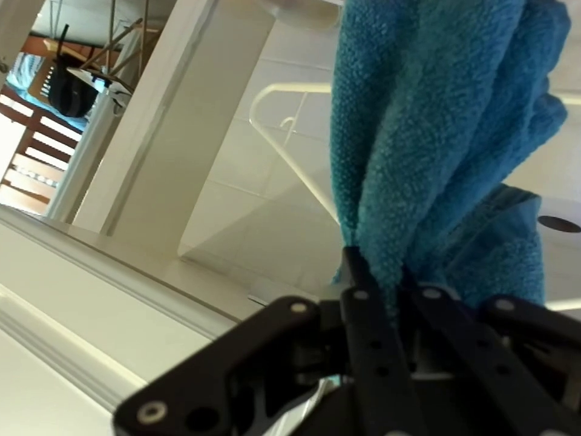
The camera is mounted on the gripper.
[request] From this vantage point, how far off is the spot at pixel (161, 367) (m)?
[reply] 0.3 meters
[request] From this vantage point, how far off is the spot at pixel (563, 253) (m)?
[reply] 0.4 meters
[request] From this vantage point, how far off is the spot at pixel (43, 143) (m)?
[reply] 5.0 meters
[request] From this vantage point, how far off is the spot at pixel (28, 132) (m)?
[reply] 5.0 meters
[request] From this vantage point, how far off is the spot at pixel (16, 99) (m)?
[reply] 4.8 meters
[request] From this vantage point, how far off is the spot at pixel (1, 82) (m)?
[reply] 2.6 meters
